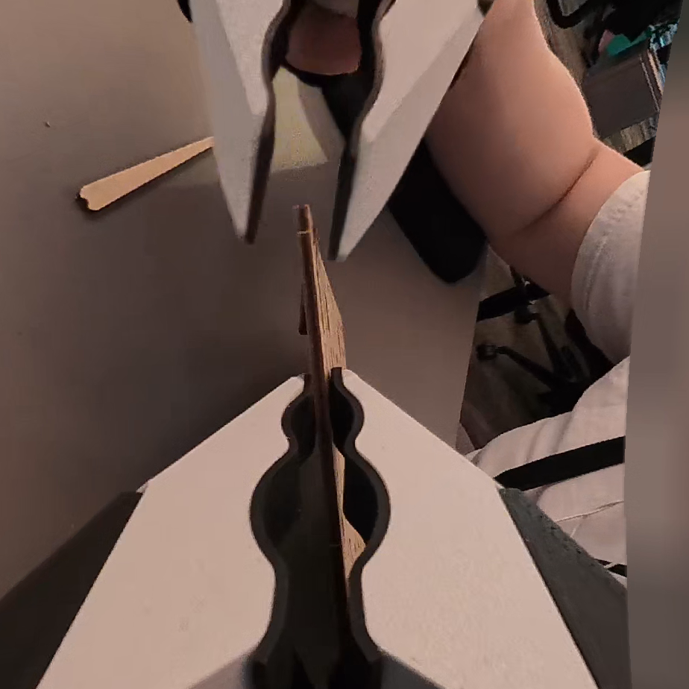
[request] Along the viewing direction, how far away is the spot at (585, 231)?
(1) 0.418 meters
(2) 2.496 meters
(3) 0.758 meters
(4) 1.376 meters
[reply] 1
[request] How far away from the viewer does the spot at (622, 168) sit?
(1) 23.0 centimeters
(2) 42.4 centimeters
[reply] 2
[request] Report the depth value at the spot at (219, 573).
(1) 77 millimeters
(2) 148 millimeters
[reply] 1
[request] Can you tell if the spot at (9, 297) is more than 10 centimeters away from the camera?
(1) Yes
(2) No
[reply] 1
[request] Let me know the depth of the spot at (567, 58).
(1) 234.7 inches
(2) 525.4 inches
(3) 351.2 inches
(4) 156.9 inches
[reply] 4
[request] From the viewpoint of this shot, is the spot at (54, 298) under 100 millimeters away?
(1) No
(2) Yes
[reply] 1
